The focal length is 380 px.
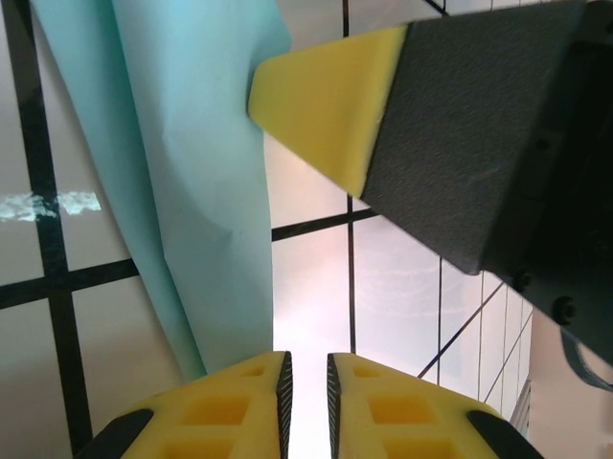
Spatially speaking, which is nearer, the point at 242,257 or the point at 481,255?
the point at 481,255

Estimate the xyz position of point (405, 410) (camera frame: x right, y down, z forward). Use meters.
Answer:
(0.019, 0.034, 0.072)

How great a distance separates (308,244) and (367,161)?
0.054 metres

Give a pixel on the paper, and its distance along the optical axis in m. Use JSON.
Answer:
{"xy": [192, 172], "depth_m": 0.084}

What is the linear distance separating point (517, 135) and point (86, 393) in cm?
9.5

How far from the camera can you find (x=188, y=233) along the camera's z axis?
0.086m

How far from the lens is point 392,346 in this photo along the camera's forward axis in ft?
0.600

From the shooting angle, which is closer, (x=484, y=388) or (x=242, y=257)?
(x=242, y=257)

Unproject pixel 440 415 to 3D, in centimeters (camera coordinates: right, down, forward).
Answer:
(2.3, 3.1, 6.3)

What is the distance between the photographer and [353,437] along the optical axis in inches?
2.26

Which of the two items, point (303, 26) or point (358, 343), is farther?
point (358, 343)

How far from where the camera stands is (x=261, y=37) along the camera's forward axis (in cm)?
10.0

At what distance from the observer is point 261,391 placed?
0.071 m

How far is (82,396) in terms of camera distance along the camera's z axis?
7.4cm

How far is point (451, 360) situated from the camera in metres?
0.259

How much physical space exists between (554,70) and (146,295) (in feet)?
0.291

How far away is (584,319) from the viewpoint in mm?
72

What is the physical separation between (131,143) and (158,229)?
0.019 m
